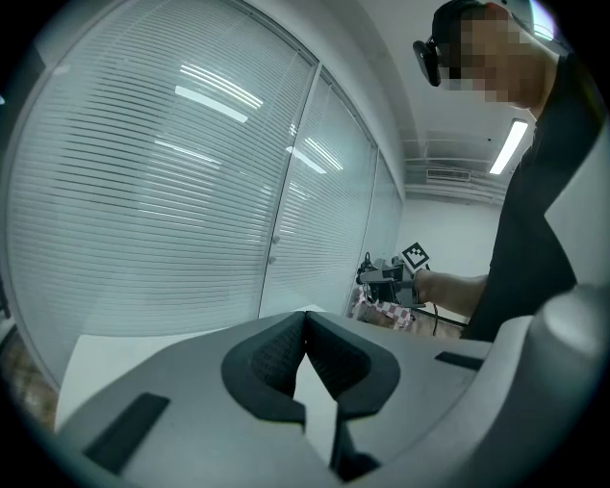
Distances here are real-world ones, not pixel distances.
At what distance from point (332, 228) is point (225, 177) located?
33.70 inches

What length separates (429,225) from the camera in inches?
122.35

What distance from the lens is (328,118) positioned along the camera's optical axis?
88.9cm

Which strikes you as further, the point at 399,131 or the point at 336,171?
the point at 399,131

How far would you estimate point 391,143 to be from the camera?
6.499 ft

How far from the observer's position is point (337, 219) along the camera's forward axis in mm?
1194

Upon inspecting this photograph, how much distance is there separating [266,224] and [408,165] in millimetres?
4199

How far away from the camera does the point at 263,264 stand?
29.80 inches

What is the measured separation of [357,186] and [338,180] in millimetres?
370

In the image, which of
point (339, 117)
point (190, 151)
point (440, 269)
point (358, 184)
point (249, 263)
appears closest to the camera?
point (190, 151)

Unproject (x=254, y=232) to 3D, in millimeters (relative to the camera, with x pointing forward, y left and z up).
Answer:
(687, 247, 57)

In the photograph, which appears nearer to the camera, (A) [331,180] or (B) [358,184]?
(A) [331,180]

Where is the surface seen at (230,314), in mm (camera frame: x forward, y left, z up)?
(663, 386, -365)

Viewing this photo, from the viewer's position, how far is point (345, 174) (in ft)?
3.83

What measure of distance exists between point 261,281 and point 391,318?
1725 millimetres

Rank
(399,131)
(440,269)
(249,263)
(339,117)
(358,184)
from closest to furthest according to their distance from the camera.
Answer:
(249,263), (339,117), (358,184), (399,131), (440,269)

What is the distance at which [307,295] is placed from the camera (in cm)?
110.0

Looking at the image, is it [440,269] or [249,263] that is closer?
[249,263]

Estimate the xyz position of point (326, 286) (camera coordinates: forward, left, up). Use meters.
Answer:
(1.282, -0.197, -0.386)

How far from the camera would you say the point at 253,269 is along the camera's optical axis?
2.368 feet

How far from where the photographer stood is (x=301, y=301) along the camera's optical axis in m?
1.06

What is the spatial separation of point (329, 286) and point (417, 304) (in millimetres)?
1062

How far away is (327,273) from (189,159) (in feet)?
3.93
